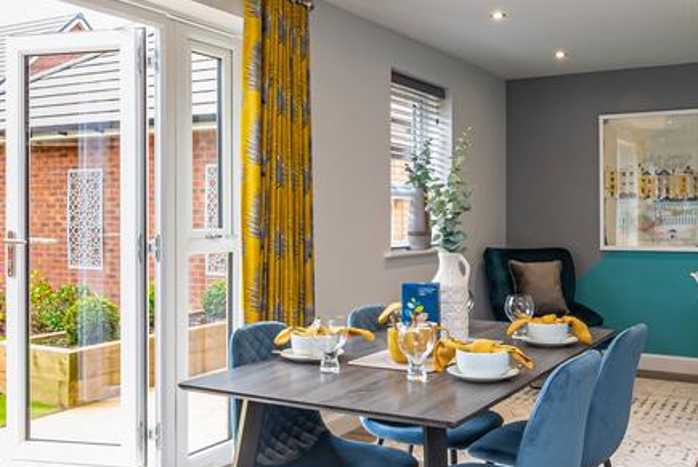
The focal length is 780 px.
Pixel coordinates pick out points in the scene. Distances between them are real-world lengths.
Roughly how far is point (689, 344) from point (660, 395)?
95 centimetres

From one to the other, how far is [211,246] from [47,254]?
2.43ft

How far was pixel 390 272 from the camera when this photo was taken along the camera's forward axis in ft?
16.2

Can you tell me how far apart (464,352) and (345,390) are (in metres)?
0.38

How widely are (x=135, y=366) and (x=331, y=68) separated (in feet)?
6.30

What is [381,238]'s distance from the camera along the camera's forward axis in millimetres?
4813

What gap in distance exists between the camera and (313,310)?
4.16 metres

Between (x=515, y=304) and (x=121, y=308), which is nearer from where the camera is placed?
(x=515, y=304)

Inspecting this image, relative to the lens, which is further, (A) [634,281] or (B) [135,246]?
(A) [634,281]

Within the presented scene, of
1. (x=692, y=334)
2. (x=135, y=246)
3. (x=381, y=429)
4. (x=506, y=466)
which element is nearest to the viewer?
(x=506, y=466)

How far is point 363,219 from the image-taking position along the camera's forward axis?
466 centimetres

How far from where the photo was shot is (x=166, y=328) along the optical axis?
3696 millimetres

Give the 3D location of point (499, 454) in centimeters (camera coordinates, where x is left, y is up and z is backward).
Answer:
(-53, -77, -268)

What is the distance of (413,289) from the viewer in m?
2.51

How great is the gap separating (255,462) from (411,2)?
2.88 metres

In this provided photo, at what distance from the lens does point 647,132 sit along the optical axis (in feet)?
20.1

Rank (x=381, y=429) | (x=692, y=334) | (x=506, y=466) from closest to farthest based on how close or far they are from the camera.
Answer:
(x=506, y=466)
(x=381, y=429)
(x=692, y=334)

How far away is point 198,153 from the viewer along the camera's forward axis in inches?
153

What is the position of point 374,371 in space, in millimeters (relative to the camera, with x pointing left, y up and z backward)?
(-85, -412, -2355)

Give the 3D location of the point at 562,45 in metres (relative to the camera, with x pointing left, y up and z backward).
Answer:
(-1.53, 1.34, -5.40)

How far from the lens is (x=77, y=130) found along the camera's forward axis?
3597mm

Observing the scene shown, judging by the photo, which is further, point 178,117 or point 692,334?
point 692,334

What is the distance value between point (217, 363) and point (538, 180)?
145 inches
